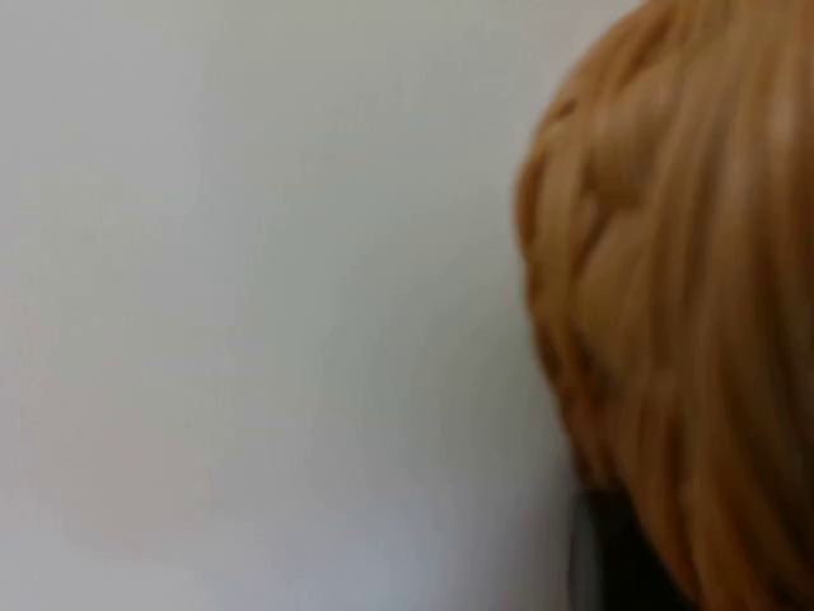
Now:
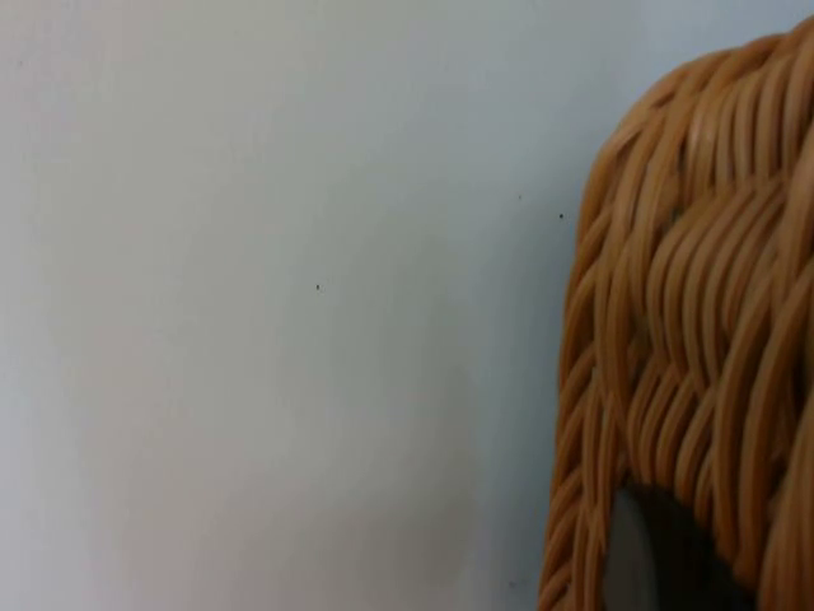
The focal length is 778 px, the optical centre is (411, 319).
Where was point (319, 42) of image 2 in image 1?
out of view
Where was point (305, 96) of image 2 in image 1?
out of view
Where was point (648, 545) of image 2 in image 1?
on the gripper
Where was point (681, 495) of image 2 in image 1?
on the gripper
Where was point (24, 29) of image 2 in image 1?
out of view
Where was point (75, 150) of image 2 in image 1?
out of view
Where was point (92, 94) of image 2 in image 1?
out of view
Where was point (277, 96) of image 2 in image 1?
out of view
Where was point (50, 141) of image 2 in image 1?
out of view
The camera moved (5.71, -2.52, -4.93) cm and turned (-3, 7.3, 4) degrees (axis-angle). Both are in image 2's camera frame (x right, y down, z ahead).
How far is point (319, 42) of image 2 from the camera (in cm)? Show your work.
Same point in image 1: out of view, so can't triangulate
Depth ≈ 19.3 cm
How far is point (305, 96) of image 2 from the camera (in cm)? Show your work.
Same point in image 1: out of view, so can't triangulate
Depth ≈ 19.5 cm
